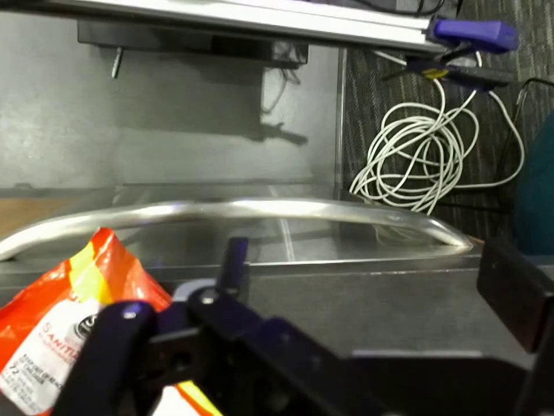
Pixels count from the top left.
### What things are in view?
Wipes pack, metal handle, white cable, clamp, black gripper

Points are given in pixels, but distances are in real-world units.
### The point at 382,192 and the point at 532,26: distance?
0.80m

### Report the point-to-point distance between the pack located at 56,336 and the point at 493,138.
1.48m

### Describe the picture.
A black gripper is over an orange-red pack beside a curved metal handle, with a coiled white cable on the carpet and a clamp with a blue-purple grip nearby.

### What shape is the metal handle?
It is a long, gently curved bar.

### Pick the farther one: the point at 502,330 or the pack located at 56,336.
the point at 502,330

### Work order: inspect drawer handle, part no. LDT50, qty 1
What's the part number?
The part number is LDT50.

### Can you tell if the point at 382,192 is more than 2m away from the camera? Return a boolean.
false

